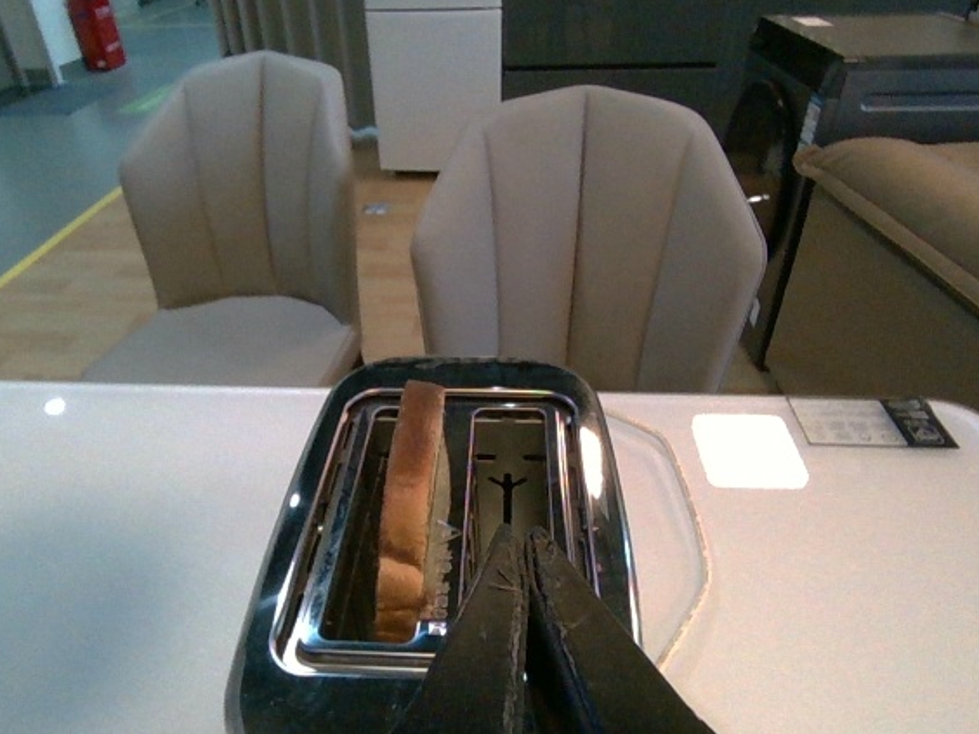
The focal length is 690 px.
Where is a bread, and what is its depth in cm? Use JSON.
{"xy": [415, 457], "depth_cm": 28.3}
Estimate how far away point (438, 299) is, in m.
1.009
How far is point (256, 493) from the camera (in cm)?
59.2
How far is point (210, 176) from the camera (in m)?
1.319
